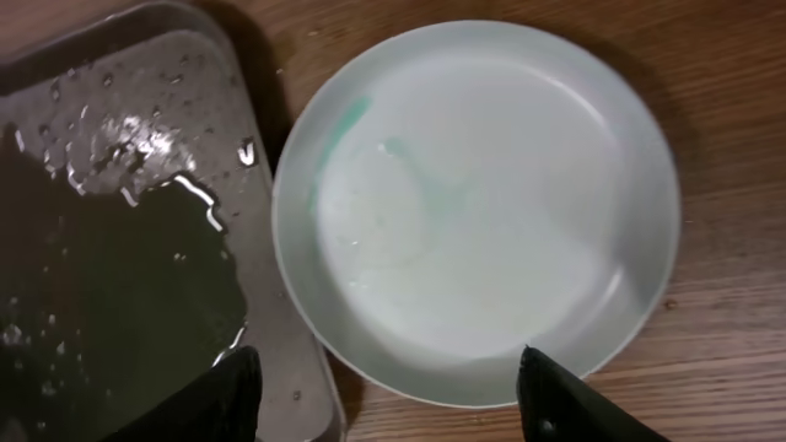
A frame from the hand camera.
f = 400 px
Project the fingertip-to-plate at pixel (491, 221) vector onto the approach axis: how long is it (cm)? roughly 11.9 centimeters
Sideways distance, fingertips to the plate (cm)? right by 5.3 centimeters
